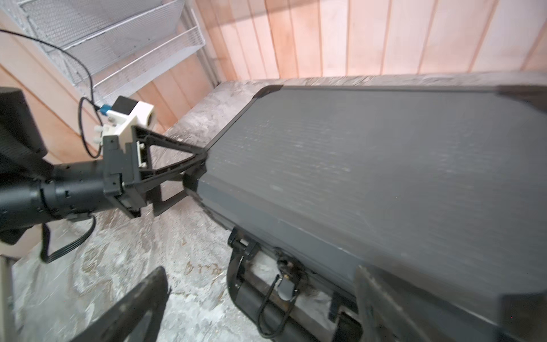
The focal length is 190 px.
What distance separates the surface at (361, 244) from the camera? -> Somewhere near 5.0 inches.
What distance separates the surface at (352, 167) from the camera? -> Somewhere near 6.7 inches.
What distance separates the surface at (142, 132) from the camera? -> Somewhere near 8.6 inches.
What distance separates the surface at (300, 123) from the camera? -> Somewhere near 9.3 inches.
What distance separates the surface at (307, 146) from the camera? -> Somewhere near 8.1 inches.
